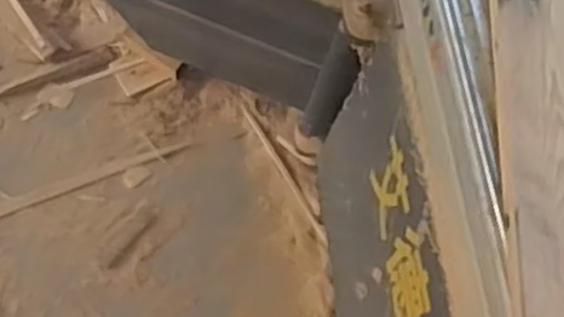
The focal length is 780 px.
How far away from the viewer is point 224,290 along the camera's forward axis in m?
1.608

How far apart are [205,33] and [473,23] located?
79.8cm

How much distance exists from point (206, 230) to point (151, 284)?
0.168 m

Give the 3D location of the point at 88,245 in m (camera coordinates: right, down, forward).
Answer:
(-0.399, 0.180, 1.576)

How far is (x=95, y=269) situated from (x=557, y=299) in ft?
3.308

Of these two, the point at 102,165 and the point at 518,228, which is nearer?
the point at 518,228

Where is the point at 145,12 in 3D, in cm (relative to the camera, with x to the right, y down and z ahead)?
(-29.2, -31.3, 165.1)

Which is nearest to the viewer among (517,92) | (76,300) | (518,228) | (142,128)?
(518,228)

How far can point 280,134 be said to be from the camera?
5.858 ft

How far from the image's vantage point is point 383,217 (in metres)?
1.297

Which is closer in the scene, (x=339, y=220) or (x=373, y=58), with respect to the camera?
(x=373, y=58)

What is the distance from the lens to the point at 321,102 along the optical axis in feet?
5.179

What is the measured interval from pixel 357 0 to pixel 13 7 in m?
0.877

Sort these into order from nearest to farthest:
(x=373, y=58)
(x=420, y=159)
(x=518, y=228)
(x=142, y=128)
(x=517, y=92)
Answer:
(x=518, y=228) < (x=517, y=92) < (x=420, y=159) < (x=373, y=58) < (x=142, y=128)

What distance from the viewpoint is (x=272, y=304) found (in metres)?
1.613

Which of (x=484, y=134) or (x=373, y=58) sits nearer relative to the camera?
(x=484, y=134)

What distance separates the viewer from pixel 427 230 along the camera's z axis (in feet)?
3.768

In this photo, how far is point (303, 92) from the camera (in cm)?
168.7

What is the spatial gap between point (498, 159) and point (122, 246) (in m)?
0.932

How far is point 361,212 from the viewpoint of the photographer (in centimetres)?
145.2

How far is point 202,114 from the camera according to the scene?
1.791 m

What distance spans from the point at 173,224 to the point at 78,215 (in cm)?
20.4

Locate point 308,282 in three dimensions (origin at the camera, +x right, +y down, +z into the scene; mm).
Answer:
(53, 260, 1649)
